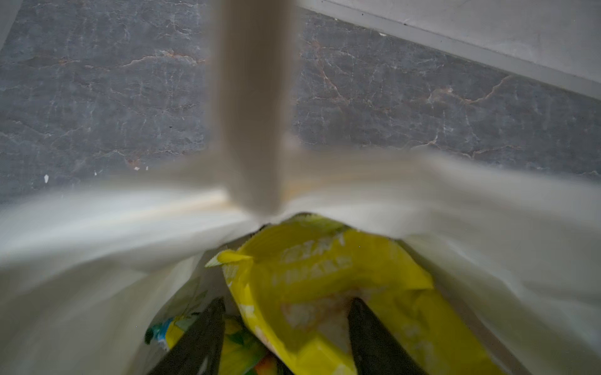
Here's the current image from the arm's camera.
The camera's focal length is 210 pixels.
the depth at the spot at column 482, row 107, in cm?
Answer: ~26.2 centimetres.
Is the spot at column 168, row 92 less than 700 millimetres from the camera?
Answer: Yes.
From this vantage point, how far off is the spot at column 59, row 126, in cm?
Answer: ~29.5 centimetres.
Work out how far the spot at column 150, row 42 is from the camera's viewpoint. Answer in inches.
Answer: ~11.7 inches.
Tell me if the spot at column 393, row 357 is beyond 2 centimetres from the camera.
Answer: Yes.
